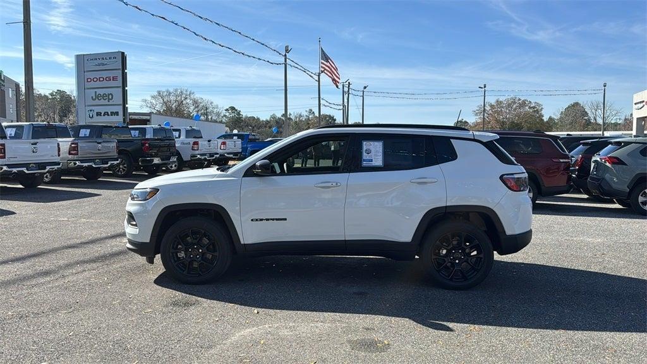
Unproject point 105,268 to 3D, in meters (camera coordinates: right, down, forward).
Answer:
(-2.68, 1.07, 6.05)

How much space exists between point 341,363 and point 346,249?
5.93ft

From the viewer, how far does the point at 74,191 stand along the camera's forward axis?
14039mm

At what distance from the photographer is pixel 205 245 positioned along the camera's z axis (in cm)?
542

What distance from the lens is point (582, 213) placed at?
10.9 metres

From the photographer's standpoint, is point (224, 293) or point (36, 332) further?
point (224, 293)

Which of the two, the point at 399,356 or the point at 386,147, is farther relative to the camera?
the point at 386,147

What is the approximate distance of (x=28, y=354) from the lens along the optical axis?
370 cm

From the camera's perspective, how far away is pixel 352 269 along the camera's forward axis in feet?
20.3

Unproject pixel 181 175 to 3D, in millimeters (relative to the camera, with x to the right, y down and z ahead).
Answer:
(-1637, -77, 5684)

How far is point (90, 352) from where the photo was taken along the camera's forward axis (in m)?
3.76

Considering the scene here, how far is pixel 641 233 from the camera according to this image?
27.9ft

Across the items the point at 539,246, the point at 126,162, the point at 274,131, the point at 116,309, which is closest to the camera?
the point at 116,309

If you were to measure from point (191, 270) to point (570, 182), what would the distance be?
367 inches

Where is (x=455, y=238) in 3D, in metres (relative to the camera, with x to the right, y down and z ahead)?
(1.43, 0.61, 5.36)

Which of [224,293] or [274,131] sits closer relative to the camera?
[224,293]

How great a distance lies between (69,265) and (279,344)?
3.65m

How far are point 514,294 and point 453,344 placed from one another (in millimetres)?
1611

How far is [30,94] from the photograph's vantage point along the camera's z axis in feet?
57.7

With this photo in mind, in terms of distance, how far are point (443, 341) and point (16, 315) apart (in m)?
3.83

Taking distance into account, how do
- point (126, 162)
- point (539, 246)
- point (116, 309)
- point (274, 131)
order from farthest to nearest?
point (274, 131) > point (126, 162) > point (539, 246) > point (116, 309)

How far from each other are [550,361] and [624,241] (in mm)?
5178

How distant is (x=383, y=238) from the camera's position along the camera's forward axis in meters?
5.28
